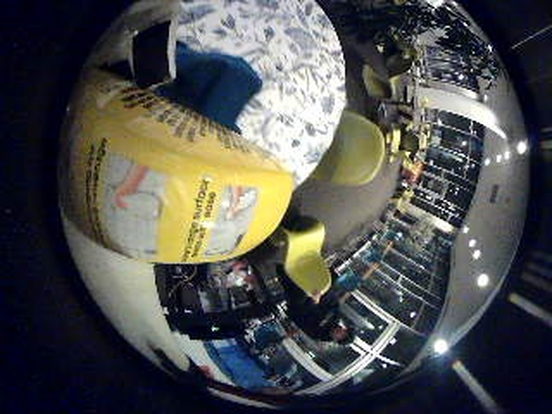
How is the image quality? Grainy, with strong fisheye distortion
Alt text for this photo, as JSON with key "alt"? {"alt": "Fisheye view of a yellow package in front of a patterned surface, with yellow-green chairs and large windows beyond"}
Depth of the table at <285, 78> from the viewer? 0.32 metres
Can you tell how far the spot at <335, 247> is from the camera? 2.70 metres
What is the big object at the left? It is a yellow package with dark printed text and pictures on it.
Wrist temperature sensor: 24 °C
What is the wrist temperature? 24 °C
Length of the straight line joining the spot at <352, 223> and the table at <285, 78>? 3.20 metres
